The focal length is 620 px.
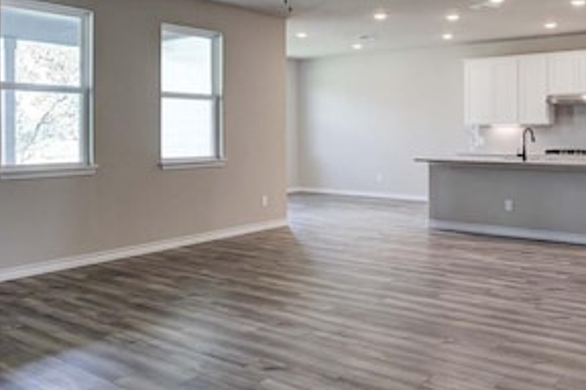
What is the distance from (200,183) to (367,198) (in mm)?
4862

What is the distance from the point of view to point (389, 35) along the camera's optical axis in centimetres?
924

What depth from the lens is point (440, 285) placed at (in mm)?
4971

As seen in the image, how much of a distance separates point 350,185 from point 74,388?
9010mm

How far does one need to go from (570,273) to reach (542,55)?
15.2 ft

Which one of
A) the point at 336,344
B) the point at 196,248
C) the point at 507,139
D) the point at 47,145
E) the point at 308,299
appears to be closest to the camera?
the point at 336,344

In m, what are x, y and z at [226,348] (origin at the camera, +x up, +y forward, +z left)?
(-0.85, 3.65, 0.37)

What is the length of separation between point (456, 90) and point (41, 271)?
23.9 ft

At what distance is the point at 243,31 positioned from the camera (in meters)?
7.37

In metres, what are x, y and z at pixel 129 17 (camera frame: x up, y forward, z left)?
(1.80, 6.09, 1.64)

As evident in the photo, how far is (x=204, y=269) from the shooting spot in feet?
18.7

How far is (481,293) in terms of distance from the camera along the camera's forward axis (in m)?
4.72

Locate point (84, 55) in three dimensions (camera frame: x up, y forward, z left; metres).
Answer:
(1.33, 5.81, 1.97)

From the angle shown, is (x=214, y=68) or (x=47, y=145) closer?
(x=47, y=145)

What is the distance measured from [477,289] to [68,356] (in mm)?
2946

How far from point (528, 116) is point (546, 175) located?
2612 millimetres

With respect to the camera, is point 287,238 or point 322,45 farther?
point 322,45

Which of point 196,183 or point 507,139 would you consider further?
point 507,139

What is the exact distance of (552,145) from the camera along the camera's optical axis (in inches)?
366

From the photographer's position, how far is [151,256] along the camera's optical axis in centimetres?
626

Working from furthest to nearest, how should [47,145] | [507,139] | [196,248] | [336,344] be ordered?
1. [507,139]
2. [196,248]
3. [47,145]
4. [336,344]

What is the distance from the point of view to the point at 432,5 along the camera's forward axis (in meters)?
6.94

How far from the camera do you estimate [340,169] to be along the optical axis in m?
11.9
